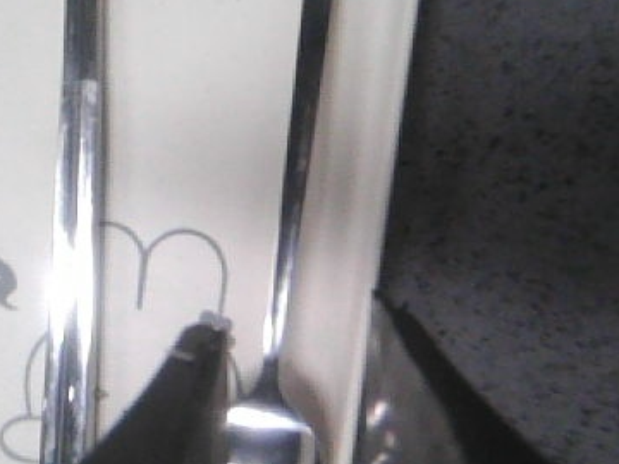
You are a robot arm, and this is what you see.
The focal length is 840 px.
Quick one: depth of the point at (91, 79)? Answer in a sentence. I'd estimate 21.7 centimetres.
How far back from the lens is the point at (575, 433)? Answer in a sentence. The point at (575, 433) sits about 23.3 centimetres away.
Tell me the distance from the camera to the point at (4, 384). Tell me briefly. 23.4 centimetres from the camera.
